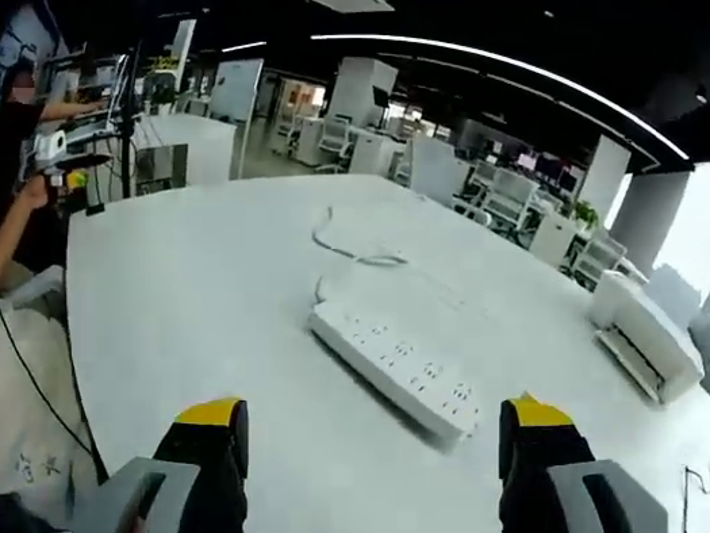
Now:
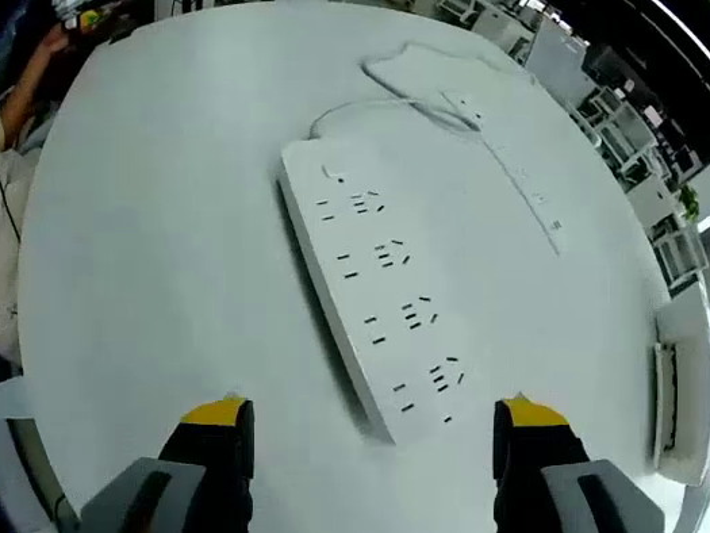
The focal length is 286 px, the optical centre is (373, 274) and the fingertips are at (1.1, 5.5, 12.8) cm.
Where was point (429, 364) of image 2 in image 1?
[451, 390]
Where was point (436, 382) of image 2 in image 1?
[459, 396]
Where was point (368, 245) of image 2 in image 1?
[391, 348]
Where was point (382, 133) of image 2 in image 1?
[355, 286]
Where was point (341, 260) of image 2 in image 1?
[383, 358]
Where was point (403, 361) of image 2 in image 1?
[438, 393]
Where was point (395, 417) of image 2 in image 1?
[452, 418]
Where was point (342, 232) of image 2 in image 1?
[374, 346]
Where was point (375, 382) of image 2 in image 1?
[432, 406]
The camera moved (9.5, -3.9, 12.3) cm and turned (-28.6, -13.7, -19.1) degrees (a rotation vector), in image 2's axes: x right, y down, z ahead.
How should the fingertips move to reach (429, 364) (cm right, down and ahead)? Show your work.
Same point in image 1: (451, 390)
Lens distortion: too large to triangulate
Depth by eye ≈ 16.0 cm
Right of the camera ≈ 3.2 cm
Down from the camera ≈ 5.3 cm
From the fingertips = (right, down, depth) − fingertips = (3.2, 5.3, 16.0) − (1.1, 5.5, 12.8) = (2.1, -0.2, 3.2) cm
Between the fingers? no
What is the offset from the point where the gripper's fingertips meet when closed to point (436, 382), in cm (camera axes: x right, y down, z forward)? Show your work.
Same point in image 1: (459, 396)
Lens distortion: too large to triangulate
Depth by eye ≈ 15.9 cm
Right of the camera ≈ 3.7 cm
Down from the camera ≈ 6.4 cm
From the fingertips = (right, down, depth) − fingertips = (3.7, 6.4, 15.9) − (1.1, 5.5, 12.8) = (2.6, 0.9, 3.1) cm
Between the fingers? no
